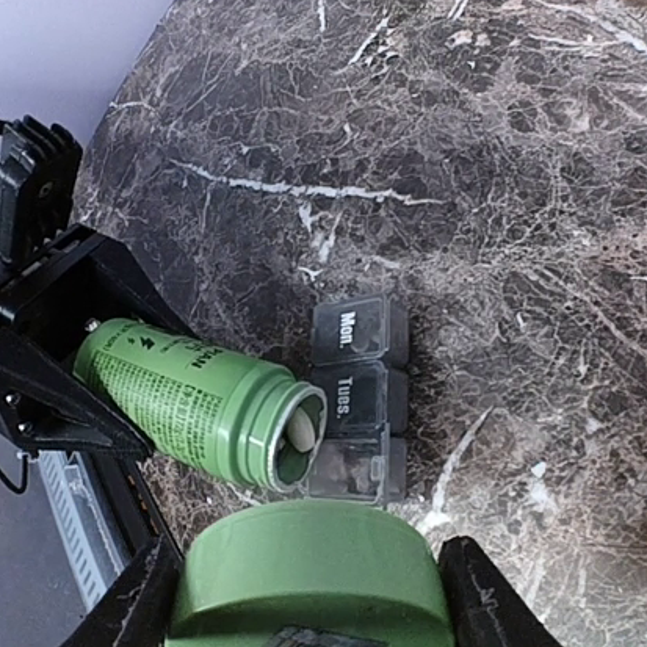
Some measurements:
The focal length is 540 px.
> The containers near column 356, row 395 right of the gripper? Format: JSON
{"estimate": true}
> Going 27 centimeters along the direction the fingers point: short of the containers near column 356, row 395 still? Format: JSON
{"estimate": false}
